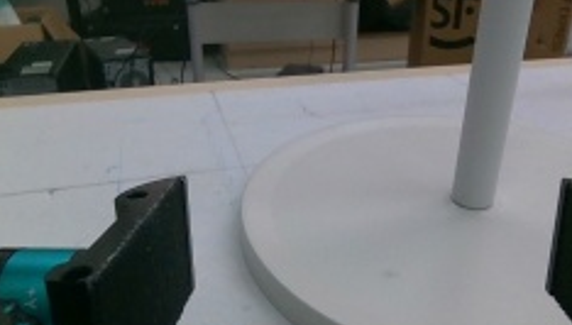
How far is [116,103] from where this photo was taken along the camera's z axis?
1.268 feet

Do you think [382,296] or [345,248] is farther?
[345,248]

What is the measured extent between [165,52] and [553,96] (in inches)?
103.85

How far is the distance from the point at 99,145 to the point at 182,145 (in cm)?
4.9

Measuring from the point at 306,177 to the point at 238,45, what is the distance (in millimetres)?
2573

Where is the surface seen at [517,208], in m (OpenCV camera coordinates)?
(0.103, 0.021, 0.231)

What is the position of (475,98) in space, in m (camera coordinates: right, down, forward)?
(0.077, -0.026, 0.211)

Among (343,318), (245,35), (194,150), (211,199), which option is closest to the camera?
(343,318)

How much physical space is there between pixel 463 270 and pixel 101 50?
171.6cm

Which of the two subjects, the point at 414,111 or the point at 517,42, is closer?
the point at 517,42

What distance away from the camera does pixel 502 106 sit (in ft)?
0.687

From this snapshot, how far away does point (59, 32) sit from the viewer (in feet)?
8.167

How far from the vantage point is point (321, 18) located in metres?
2.001

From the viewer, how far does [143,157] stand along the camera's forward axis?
0.306 meters

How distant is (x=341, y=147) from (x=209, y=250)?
10.1cm

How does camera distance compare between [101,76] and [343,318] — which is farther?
[101,76]

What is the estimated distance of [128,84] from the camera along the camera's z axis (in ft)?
5.539

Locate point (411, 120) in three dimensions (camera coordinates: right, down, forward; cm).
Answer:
(7.8, -2.5, 32.5)

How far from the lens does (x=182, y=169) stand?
0.960ft

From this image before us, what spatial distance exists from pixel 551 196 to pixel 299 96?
0.675 feet

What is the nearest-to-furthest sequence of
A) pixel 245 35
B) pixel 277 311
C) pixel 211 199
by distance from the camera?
pixel 277 311 < pixel 211 199 < pixel 245 35

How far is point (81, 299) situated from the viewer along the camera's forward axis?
0.067 m

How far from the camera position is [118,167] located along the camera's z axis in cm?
29.6
